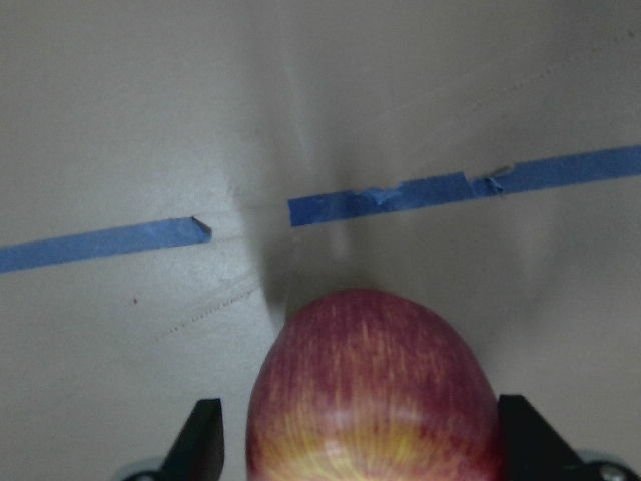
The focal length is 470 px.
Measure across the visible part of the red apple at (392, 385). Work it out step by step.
Actual size ≈ 7.3 cm
Edge pixels: (255, 385), (489, 385)
Size in the image = 489 − 255 = 234 px
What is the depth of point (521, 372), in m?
0.18
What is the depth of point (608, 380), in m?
0.18
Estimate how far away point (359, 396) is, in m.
0.12
